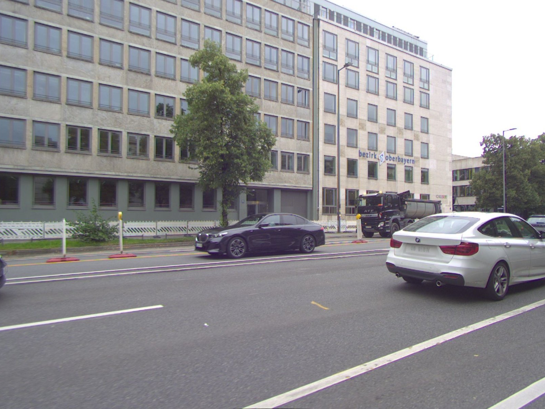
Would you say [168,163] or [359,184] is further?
[359,184]

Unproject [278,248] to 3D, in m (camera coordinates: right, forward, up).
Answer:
(0.25, 13.40, -1.70)

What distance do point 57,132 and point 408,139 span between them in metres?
35.2

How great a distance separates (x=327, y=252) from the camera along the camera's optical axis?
40.0ft

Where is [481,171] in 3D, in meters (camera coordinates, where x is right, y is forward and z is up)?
(37.77, 60.73, 5.67)

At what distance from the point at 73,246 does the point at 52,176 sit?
8.74m

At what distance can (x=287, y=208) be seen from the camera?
31409mm

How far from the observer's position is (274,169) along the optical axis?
2997cm

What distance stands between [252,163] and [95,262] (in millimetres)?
14832

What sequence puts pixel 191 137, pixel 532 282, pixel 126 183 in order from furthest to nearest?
pixel 126 183
pixel 191 137
pixel 532 282

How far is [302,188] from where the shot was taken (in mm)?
32324

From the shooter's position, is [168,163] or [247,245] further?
[168,163]

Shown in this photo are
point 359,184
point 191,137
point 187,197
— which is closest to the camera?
point 191,137

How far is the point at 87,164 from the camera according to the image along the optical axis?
22.5 metres

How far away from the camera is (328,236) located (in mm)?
13237

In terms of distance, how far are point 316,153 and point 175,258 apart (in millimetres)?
24107

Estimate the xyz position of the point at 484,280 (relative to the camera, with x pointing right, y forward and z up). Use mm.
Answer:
(3563, 5618, -1229)

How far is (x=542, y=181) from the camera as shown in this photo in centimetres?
6353

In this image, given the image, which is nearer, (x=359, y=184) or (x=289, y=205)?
(x=289, y=205)

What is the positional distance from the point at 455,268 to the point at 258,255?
21.9ft

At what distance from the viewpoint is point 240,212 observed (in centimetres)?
2843

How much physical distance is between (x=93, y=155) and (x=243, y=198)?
11600mm

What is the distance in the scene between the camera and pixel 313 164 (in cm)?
3241
